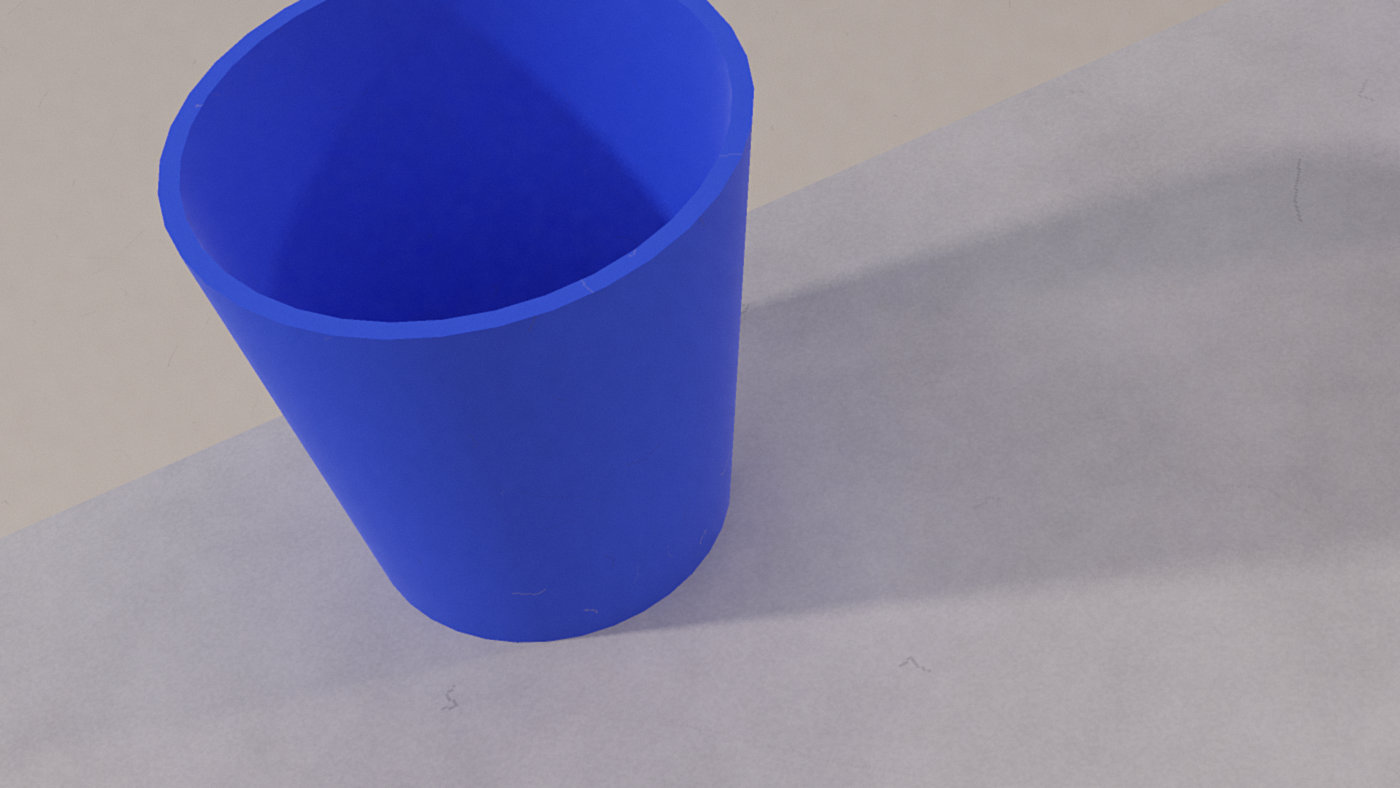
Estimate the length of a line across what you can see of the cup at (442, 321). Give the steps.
True size ≈ 7.1 cm
Endpoints: (223, 321), (739, 321)
Size in pixels = 739 − 223 = 516 px
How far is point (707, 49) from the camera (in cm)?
33.4
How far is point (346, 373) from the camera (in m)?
0.306
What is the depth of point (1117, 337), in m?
0.389
